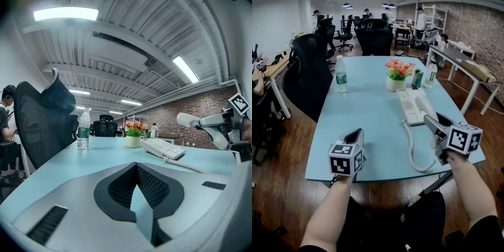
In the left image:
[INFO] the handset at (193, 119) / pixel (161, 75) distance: 2.6 m
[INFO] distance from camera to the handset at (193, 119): 0.2 m
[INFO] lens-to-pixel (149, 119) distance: 4.6 m
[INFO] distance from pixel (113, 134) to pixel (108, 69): 2.4 m
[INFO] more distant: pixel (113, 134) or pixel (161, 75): pixel (161, 75)
